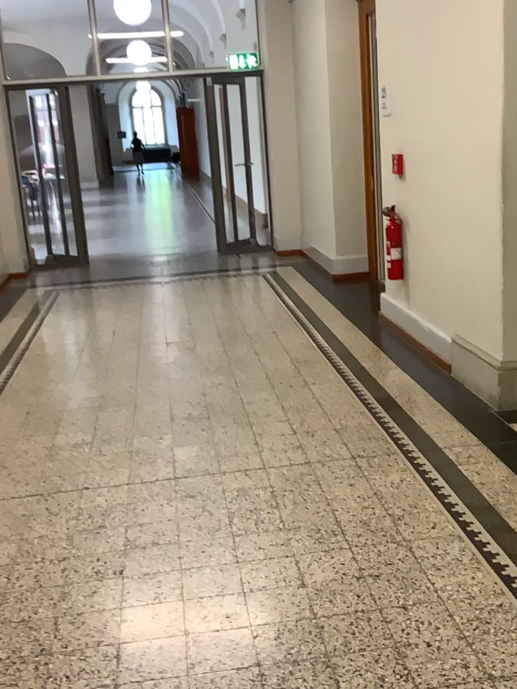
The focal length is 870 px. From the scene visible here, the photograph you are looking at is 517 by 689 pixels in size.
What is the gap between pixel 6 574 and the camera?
308 cm

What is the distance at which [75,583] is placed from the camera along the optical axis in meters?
3.00

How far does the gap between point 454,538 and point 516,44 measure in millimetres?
2340

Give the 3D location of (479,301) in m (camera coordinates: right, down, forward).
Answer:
(1.18, -0.23, 4.61)

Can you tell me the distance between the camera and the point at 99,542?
3.29 m

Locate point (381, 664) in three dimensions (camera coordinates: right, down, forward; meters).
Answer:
(0.34, 0.89, 2.44)

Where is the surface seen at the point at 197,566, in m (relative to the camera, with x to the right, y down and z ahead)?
(-0.21, 0.78, 3.06)

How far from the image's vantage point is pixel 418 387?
482 cm

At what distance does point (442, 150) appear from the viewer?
491 cm

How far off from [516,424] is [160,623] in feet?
7.26

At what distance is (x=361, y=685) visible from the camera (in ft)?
7.74

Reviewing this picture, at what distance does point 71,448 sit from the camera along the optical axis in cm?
425

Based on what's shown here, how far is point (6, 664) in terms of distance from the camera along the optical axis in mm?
2571

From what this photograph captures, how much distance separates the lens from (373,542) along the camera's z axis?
3128mm
